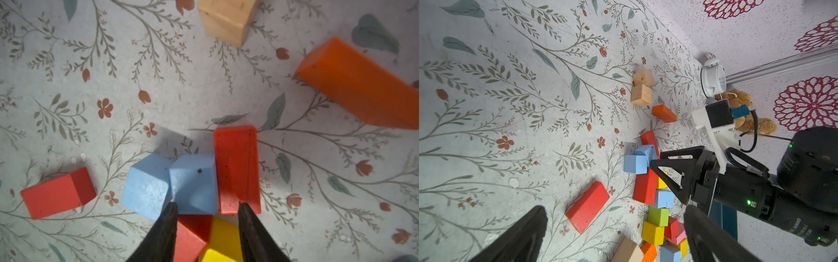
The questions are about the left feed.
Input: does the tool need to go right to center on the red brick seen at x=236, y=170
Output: Yes.
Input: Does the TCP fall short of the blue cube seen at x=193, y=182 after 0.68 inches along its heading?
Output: No.
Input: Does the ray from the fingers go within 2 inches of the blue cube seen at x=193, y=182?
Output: Yes.
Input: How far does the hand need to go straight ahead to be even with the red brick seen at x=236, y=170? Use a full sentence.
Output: The fingertips would draw level with the red brick seen at x=236, y=170 after a forward move of 0.7 inches.
